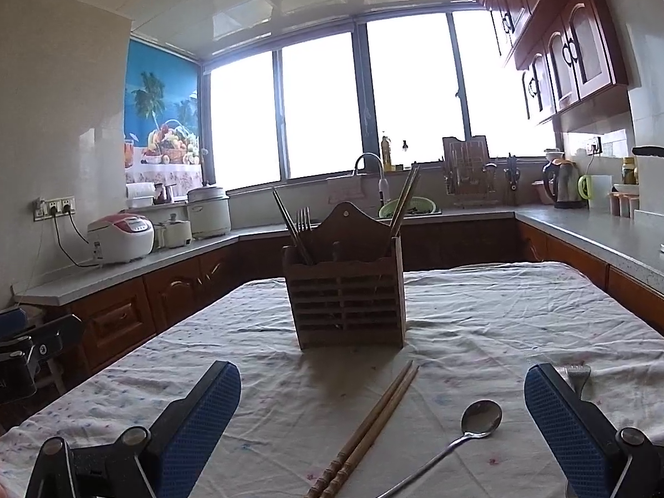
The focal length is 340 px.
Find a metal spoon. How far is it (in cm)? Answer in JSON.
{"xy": [482, 416], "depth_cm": 24.9}
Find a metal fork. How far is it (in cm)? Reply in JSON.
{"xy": [574, 373], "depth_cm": 28.2}
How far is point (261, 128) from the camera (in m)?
2.358
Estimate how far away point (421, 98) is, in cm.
213.6
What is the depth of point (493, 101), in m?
2.051
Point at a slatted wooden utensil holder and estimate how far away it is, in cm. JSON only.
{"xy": [343, 303], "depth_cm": 42.3}
